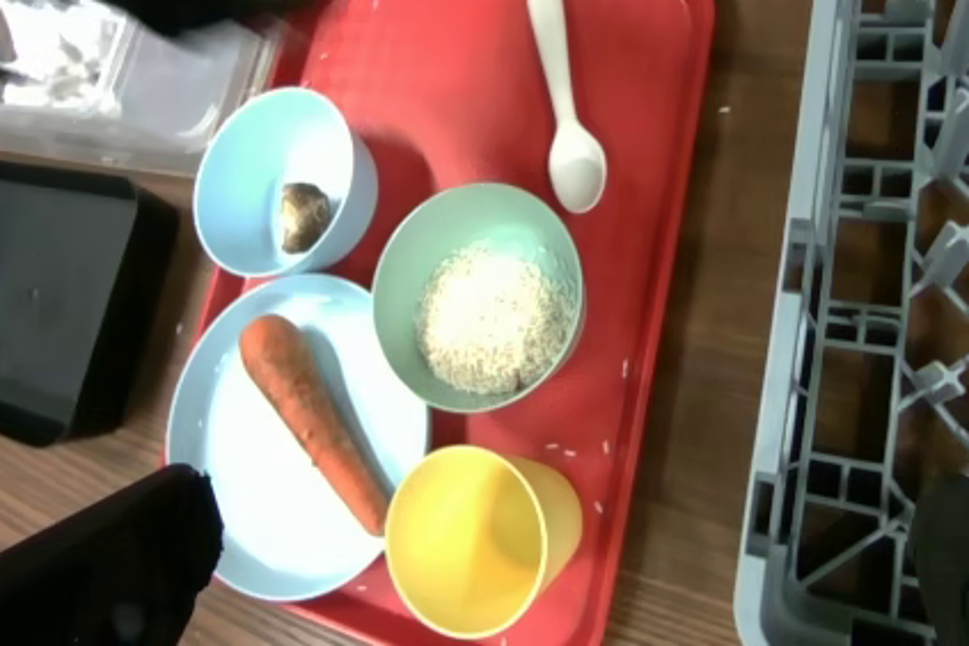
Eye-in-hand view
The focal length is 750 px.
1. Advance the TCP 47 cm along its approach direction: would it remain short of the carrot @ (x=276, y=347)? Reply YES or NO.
NO.
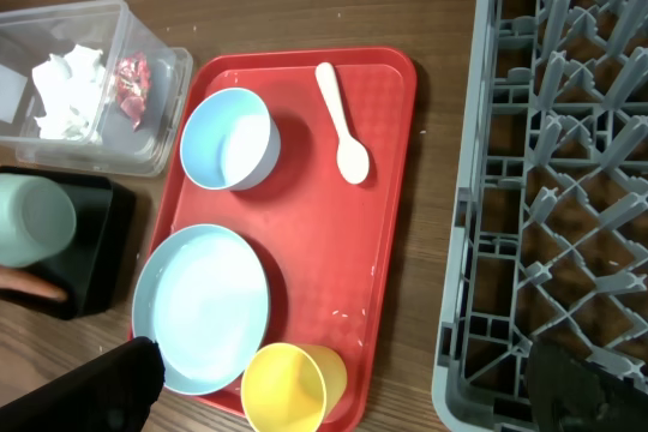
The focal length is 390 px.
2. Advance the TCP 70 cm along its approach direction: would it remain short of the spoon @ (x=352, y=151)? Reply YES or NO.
NO.
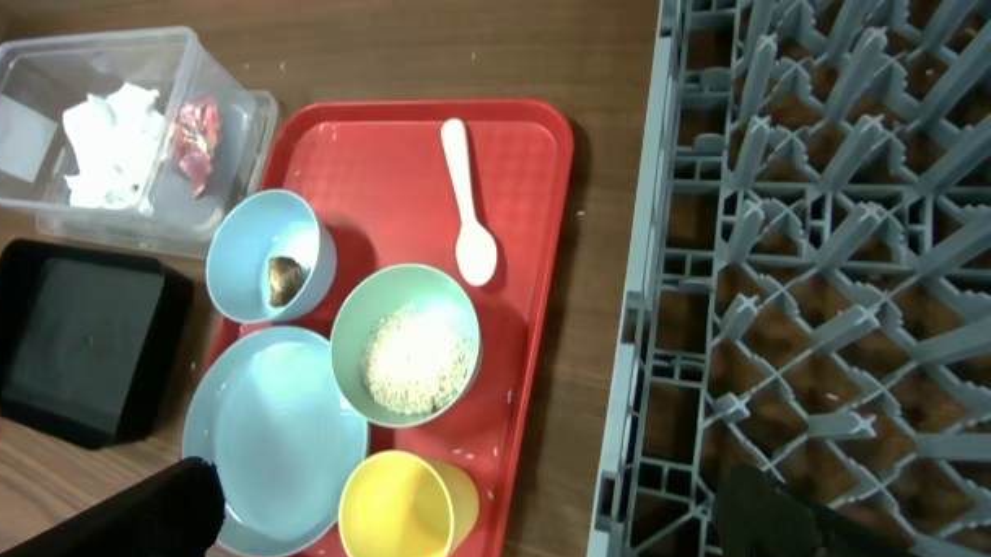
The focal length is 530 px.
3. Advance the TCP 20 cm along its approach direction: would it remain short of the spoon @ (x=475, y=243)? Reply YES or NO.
YES.
